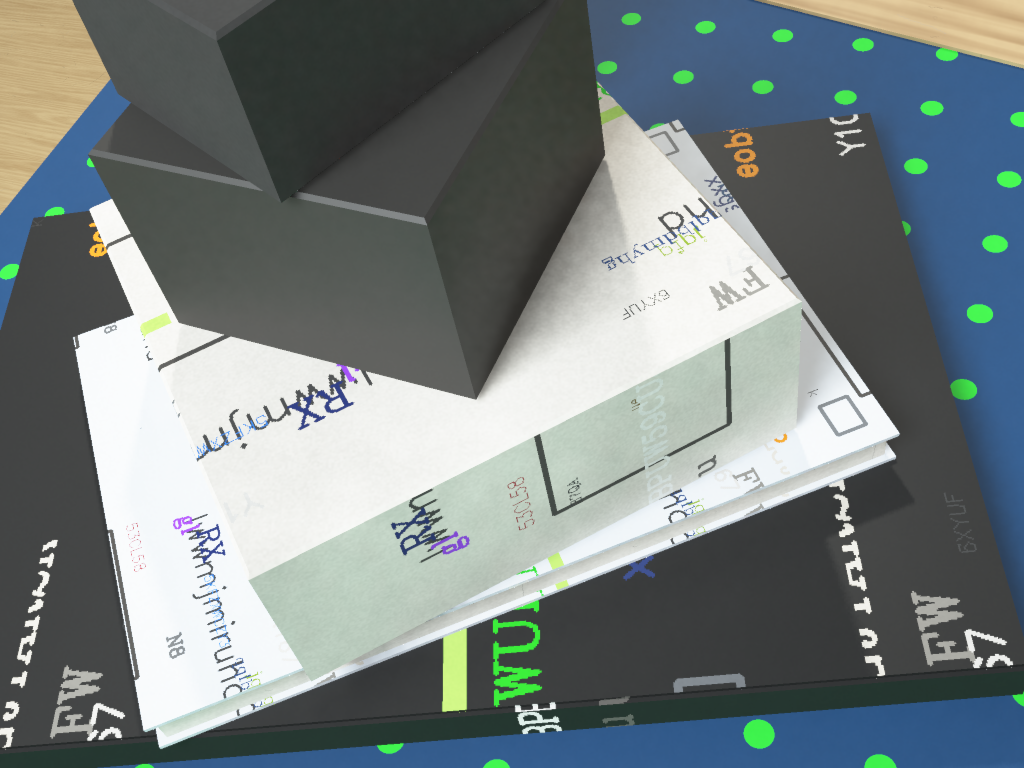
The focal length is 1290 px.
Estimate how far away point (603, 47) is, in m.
0.416
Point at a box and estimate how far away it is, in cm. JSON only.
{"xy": [383, 218], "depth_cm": 21.5}
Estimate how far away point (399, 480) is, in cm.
24.1
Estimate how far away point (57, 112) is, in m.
1.820
